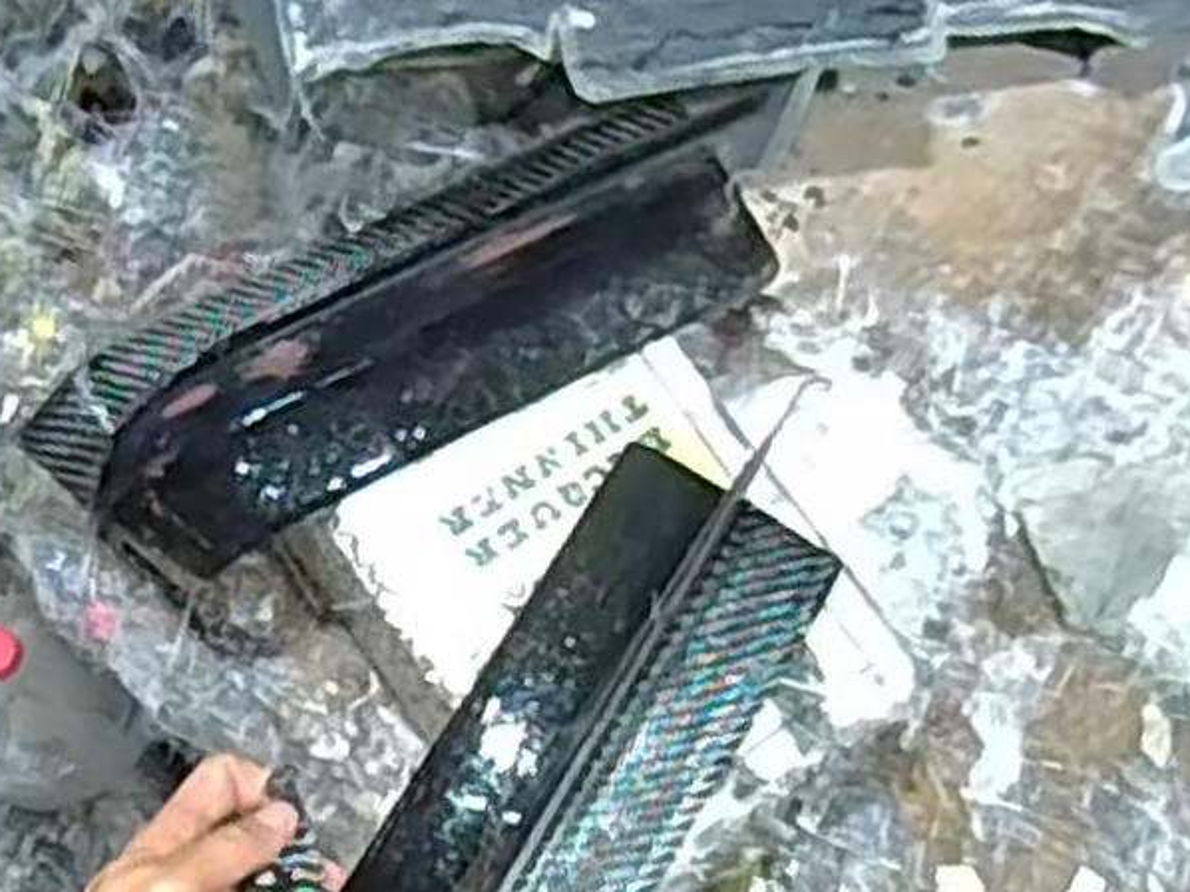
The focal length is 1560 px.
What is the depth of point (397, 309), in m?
0.529
